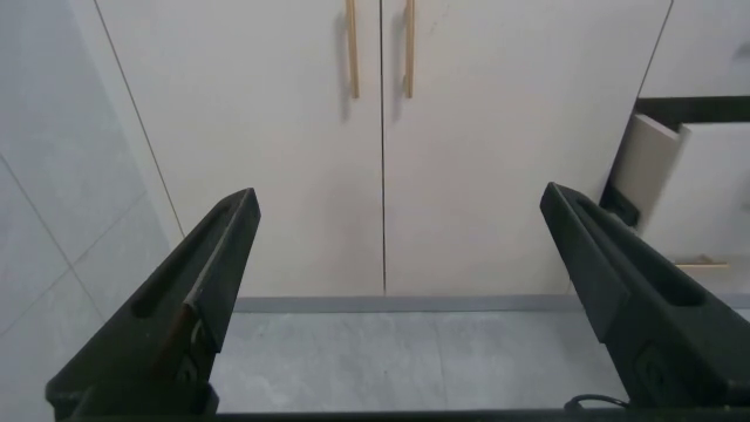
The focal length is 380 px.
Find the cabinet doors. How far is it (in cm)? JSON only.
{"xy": [375, 106], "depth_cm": 59.9}
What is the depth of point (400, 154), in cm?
65.0
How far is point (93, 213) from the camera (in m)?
0.55
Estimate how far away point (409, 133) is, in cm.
62.6
